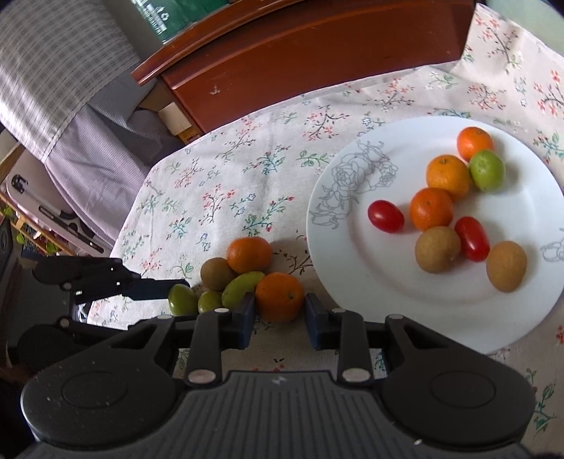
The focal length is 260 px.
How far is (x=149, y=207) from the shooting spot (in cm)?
35.8

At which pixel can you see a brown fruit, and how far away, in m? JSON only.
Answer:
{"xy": [216, 273], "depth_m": 0.193}

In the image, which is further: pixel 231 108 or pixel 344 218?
pixel 231 108

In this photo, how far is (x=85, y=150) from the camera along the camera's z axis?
0.45 metres

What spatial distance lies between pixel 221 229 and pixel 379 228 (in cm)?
15.0

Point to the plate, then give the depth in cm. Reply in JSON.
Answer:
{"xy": [352, 268], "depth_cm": 16.1}

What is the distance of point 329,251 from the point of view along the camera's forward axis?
0.17m

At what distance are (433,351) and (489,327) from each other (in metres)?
0.08

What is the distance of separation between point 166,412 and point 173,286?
172 mm

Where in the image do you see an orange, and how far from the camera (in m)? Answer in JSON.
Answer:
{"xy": [280, 296], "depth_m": 0.139}

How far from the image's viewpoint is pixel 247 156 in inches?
12.09

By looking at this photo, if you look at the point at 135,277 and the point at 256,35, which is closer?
the point at 135,277

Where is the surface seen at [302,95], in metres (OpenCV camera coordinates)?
(0.033, -0.186, 0.309)

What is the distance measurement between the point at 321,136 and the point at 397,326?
23.4 centimetres

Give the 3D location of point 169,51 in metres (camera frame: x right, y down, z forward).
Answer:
(-0.138, -0.235, 0.251)

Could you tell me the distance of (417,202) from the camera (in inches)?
5.82

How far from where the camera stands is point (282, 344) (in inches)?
6.39

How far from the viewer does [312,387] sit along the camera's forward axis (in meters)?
0.05

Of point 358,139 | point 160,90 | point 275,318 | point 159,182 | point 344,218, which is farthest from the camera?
point 160,90

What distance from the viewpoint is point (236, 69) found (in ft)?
0.94
